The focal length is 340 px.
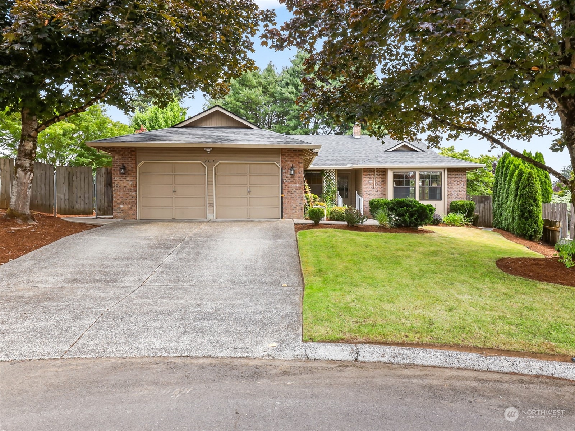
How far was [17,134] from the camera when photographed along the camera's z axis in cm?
1809

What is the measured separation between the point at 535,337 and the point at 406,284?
2.02m

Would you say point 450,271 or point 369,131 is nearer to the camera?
point 450,271

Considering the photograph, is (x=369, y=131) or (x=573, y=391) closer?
(x=573, y=391)

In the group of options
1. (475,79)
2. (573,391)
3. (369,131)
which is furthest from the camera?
(369,131)

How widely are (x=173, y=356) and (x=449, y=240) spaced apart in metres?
8.51

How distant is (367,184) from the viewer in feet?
58.0

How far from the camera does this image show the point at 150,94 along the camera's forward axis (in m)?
11.8

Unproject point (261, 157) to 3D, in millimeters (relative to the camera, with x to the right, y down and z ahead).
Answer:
(-963, -2190, 12891)

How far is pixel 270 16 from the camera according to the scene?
10.8 metres

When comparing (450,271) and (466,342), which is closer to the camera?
(466,342)

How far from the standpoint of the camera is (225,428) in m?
2.40

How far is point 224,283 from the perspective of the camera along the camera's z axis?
19.9 feet

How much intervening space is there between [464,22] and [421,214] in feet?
23.7

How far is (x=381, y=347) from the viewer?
12.1ft

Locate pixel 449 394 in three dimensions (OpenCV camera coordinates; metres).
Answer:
(1.37, 1.52, 2.90)

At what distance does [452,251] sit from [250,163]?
767 centimetres

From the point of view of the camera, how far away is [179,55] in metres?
8.74

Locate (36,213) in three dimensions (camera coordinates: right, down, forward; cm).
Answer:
(-858, -7, 1175)

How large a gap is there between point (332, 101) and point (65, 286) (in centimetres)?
644

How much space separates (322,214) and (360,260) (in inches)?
180

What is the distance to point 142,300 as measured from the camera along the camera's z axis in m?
5.11

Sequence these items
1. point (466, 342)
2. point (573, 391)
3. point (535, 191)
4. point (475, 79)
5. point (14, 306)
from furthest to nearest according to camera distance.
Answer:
1. point (535, 191)
2. point (475, 79)
3. point (14, 306)
4. point (466, 342)
5. point (573, 391)
